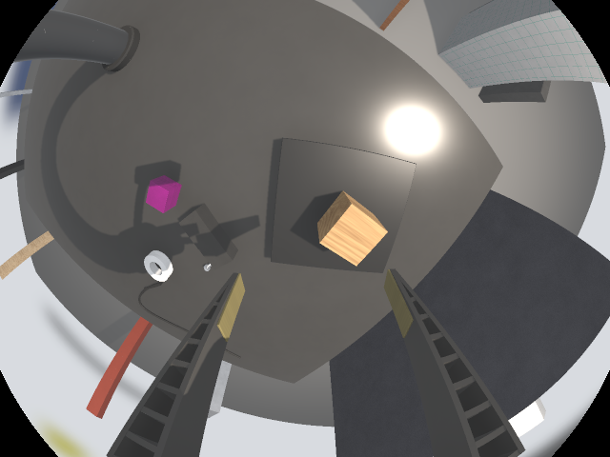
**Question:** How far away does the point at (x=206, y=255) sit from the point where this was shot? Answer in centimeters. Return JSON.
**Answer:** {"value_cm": 29.3}

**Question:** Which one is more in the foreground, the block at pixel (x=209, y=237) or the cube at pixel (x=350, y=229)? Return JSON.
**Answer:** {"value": "cube"}

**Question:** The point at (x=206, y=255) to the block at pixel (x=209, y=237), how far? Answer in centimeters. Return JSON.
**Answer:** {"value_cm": 3.3}

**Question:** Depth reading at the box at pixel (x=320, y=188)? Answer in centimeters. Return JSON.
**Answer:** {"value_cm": 26.1}

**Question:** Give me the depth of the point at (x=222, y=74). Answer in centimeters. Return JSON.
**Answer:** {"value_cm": 21.4}

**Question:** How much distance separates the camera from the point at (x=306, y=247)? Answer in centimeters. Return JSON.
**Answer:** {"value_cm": 29.6}

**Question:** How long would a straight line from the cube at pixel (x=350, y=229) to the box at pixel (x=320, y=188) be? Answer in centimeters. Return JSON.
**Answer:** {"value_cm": 7.1}

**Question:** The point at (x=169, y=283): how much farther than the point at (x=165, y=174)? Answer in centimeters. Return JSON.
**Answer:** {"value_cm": 9.0}

